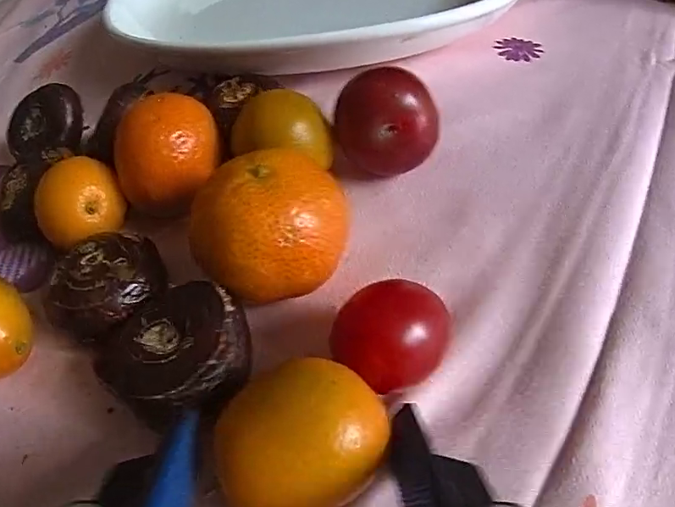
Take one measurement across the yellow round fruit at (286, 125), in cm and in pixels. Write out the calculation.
True span ≈ 3.3 cm
Edge pixels: (237, 118), (331, 133)
Apparent span = sqrt((331 - 237)^2 + (133 - 118)^2) = 95 px
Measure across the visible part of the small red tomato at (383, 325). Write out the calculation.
True span ≈ 2.7 cm
Edge pixels: (349, 298), (436, 367)
Apparent span = sqrt((436 - 349)^2 + (367 - 298)^2) = 111 px
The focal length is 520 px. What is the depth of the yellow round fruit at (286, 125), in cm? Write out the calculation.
Depth = focal length * true span / apparent span = 520 * 3.3 / 95 = 18.1 cm
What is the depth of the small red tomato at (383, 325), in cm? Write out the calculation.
Depth = focal length * true span / apparent span = 520 * 2.7 / 111 = 12.6 cm
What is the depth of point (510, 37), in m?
0.235
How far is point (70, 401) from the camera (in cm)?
15.2
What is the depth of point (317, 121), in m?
0.171
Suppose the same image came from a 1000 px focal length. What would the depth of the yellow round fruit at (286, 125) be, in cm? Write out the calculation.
Depth = focal length * true span / apparent span = 1000 * 3.3 / 95 = 34.7 cm
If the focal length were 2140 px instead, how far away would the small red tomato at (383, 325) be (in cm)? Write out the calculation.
Depth = focal length * true span / apparent span = 2140 * 2.7 / 111 = 52.1 cm
